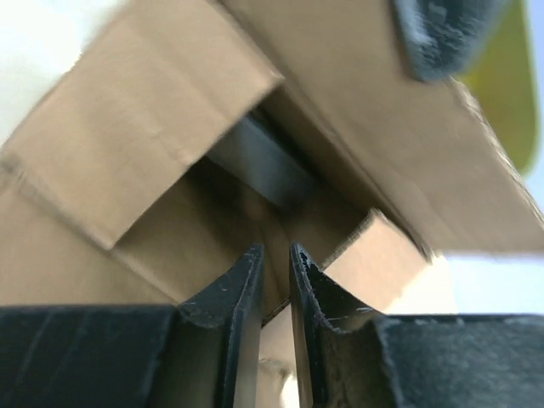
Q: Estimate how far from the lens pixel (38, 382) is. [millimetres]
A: About 30 mm
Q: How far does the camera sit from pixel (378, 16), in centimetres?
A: About 8.7 cm
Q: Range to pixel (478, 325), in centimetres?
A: About 3.4 cm
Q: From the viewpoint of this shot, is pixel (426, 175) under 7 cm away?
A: No
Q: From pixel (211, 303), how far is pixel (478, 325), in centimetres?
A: About 6.2 cm
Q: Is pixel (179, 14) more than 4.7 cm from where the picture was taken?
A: Yes
